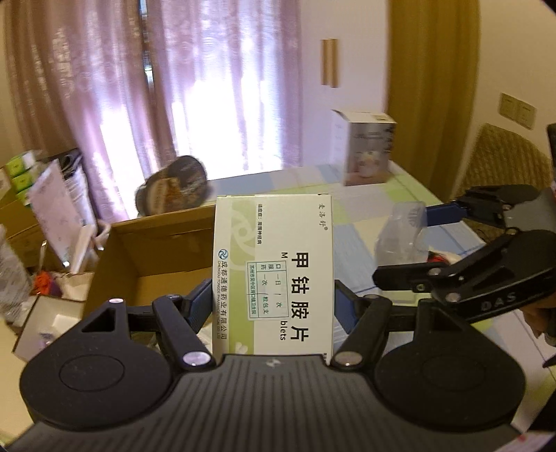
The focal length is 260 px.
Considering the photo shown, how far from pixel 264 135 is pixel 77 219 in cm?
121.0

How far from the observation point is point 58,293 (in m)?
0.69

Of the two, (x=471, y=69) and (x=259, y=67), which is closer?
(x=471, y=69)

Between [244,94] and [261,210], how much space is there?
143.5 centimetres

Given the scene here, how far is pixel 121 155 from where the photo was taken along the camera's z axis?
1332 millimetres

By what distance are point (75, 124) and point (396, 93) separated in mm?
1651

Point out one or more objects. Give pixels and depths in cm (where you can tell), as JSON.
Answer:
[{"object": "open cardboard box", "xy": [146, 264], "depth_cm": 41.8}, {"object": "white medicine box", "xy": [274, 274]}]

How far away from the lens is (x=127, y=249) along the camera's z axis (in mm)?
390

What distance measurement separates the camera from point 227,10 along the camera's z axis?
104.7 cm

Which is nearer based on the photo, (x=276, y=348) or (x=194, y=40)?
(x=276, y=348)

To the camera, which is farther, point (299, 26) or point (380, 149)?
point (299, 26)

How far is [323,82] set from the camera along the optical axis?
1.04 m

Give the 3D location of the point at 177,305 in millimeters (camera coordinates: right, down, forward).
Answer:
(-40, 35, 97)

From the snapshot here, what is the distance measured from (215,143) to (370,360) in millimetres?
1567

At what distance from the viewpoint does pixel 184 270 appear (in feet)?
1.47

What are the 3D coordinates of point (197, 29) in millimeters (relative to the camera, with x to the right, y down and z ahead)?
(-415, -1035, 1077)

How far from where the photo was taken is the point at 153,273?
1.428 ft

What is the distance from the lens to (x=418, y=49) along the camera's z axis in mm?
609
